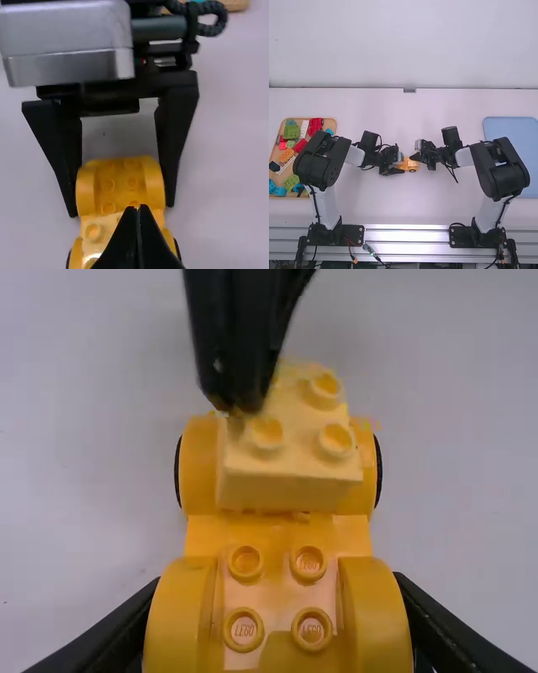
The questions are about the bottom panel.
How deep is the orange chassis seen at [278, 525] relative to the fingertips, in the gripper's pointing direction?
0.7 centimetres.
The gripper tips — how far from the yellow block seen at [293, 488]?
3.5 centimetres.
